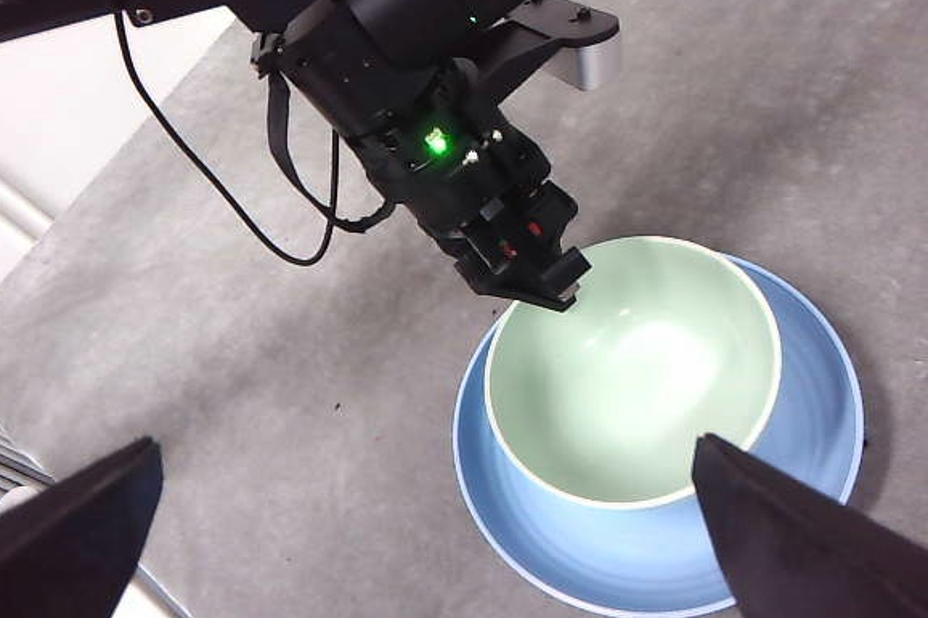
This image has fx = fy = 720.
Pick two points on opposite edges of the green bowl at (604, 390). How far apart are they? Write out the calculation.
Actual size ≈ 13.7 cm
Edge pixels: (517, 465), (751, 283)
Size in the image = √((751 - 517)² + (465 - 283)²) = 296 px
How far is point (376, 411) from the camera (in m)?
0.46
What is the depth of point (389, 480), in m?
0.43
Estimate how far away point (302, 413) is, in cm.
48.7
